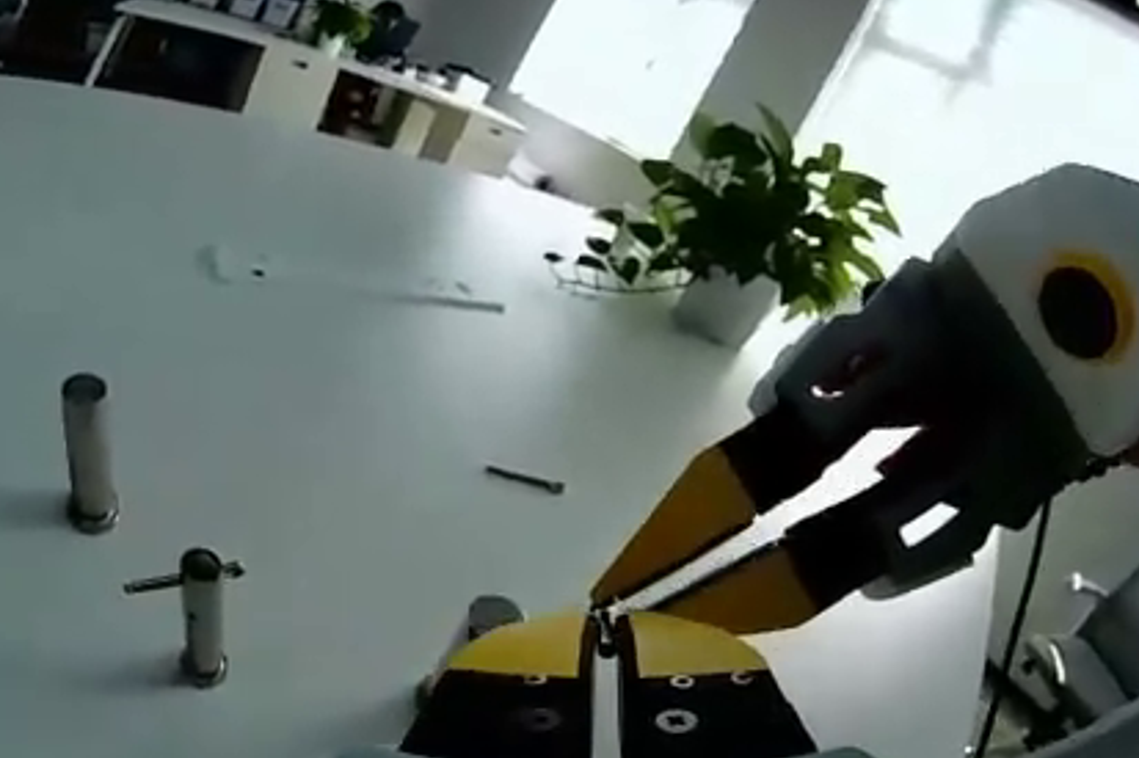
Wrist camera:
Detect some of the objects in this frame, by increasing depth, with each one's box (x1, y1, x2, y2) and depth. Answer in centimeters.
1. metal cylinder: [179, 549, 229, 686], 14.6 cm
2. metal cylinder: [416, 595, 524, 703], 17.8 cm
3. green potted plant: [576, 105, 899, 347], 80.4 cm
4. white cabinet: [243, 41, 339, 132], 225.2 cm

